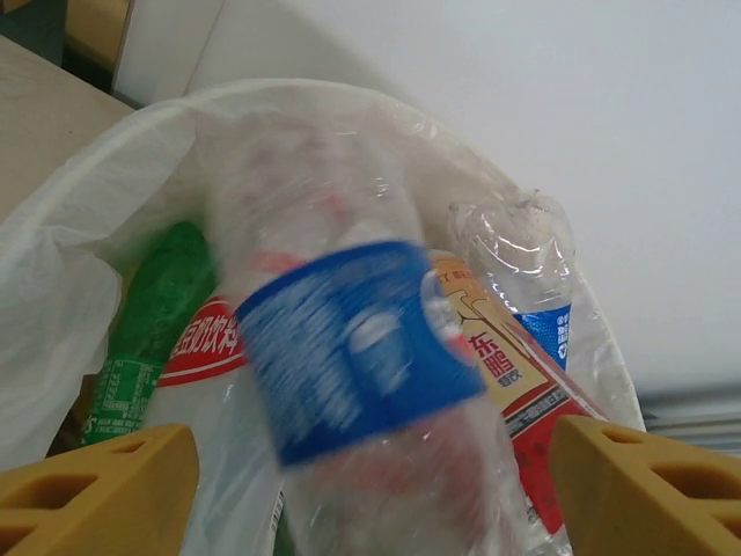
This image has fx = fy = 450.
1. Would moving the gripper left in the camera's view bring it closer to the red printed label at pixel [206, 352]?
yes
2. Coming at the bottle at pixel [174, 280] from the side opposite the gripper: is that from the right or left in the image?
left
